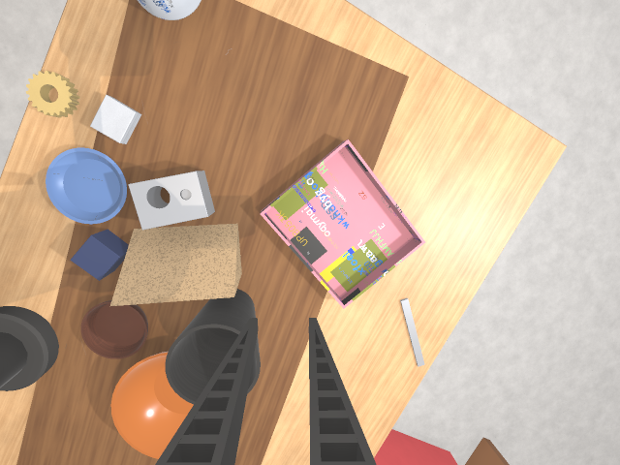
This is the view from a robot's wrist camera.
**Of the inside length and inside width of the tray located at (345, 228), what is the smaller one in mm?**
111

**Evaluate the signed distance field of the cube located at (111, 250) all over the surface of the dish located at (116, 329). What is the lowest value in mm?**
28

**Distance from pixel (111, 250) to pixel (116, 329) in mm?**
104

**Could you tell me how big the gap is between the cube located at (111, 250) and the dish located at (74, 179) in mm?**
8

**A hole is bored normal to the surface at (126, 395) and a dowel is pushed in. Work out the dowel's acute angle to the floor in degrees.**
33

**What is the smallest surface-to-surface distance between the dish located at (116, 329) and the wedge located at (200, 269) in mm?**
22

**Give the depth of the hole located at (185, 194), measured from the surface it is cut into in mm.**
4

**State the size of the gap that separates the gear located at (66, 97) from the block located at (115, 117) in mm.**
24

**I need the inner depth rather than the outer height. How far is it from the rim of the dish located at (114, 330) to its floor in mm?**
15

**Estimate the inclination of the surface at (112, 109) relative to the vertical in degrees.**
90

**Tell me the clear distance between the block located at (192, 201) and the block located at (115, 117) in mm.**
40

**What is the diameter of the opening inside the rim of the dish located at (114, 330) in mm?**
63

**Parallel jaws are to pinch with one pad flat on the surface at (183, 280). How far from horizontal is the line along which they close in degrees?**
40

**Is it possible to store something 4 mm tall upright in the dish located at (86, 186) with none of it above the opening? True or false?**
true

